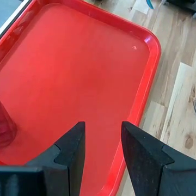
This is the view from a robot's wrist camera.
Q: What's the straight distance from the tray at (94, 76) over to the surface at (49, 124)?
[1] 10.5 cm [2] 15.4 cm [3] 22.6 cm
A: [2]
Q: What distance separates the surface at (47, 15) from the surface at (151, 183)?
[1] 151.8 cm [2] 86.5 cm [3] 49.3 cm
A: [3]
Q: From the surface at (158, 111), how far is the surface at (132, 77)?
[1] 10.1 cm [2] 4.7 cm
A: [1]
